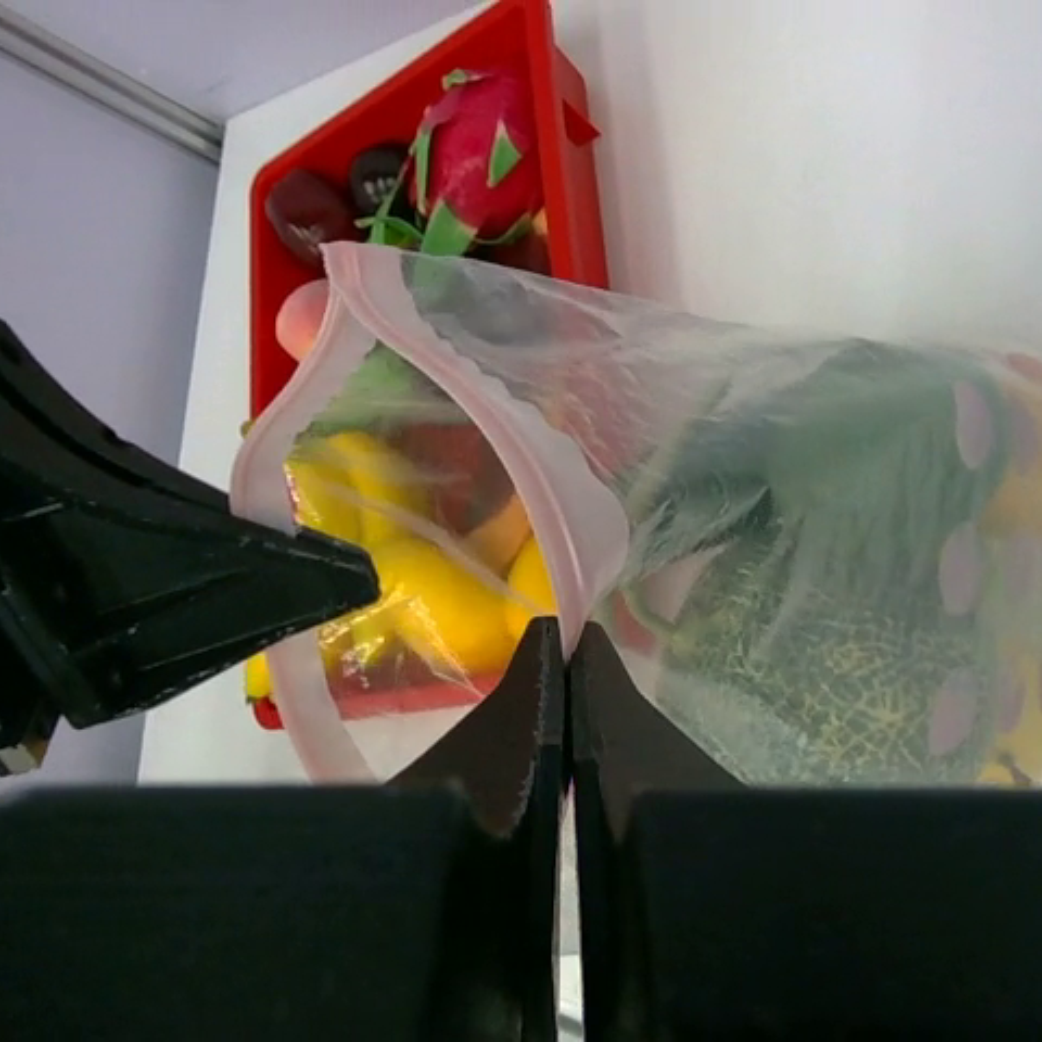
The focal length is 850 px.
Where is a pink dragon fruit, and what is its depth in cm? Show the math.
Position in the image: (478, 189)
Edges: (462, 71), (482, 242)
Apparent span = sqrt((482 - 462)**2 + (242 - 71)**2) = 172 px
Real span ~ 10.3 cm
Depth = focal length * real span / apparent span = 850 * 10.3 / 172 = 50.9 cm
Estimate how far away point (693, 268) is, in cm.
51.9
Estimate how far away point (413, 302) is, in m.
0.171
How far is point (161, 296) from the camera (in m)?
0.853
